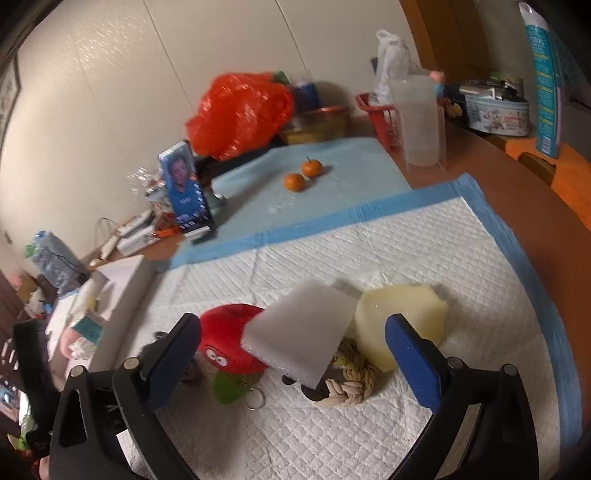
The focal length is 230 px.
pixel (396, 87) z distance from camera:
23.0 centimeters
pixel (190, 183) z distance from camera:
35.3 centimeters
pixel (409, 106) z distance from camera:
24.2 centimeters
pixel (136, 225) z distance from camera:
42.7 centimeters
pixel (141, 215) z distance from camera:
45.4 centimeters
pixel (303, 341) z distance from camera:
11.9 centimeters
